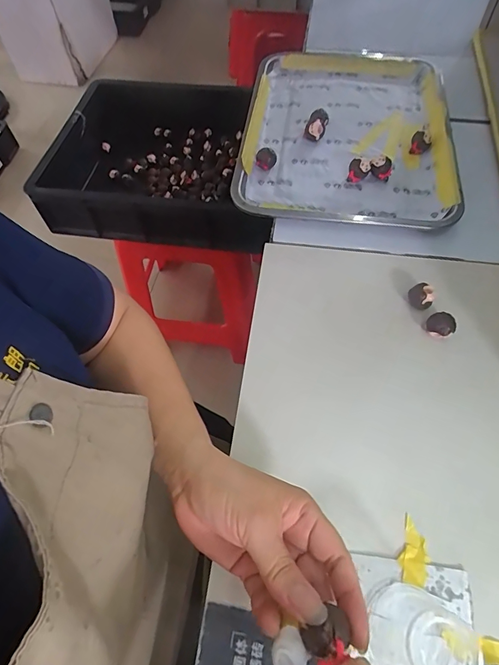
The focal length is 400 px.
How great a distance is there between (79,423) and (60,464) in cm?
2.4

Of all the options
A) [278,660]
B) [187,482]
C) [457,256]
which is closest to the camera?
[278,660]

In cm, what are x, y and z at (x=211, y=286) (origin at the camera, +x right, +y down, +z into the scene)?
(-13.2, -16.2, 141.1)

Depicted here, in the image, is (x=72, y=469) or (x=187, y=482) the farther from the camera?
(x=187, y=482)

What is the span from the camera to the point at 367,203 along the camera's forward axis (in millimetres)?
480

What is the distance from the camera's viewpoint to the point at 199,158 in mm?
972

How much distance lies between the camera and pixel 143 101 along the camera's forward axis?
3.299 feet

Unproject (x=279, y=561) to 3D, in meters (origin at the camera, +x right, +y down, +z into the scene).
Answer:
(0.017, 0.129, 0.230)

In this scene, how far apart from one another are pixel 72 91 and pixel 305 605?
2.46 m

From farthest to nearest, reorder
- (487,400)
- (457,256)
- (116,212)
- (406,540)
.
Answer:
(116,212) > (457,256) > (487,400) > (406,540)

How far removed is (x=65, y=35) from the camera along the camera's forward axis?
1.90 m

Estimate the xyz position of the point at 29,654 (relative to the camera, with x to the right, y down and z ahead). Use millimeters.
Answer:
(-87, 126, 159)

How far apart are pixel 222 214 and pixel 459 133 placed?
390 millimetres

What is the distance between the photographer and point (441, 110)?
21.75 inches

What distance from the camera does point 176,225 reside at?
78.8 centimetres

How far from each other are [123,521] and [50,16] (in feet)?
7.95

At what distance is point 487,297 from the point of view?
1.375ft

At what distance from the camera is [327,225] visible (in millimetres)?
449

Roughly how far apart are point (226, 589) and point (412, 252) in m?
0.37

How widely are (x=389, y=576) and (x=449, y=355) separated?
198 mm

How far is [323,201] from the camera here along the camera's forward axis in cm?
48.0

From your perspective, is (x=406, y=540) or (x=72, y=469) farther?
(x=406, y=540)

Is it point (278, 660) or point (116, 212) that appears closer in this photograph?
point (278, 660)
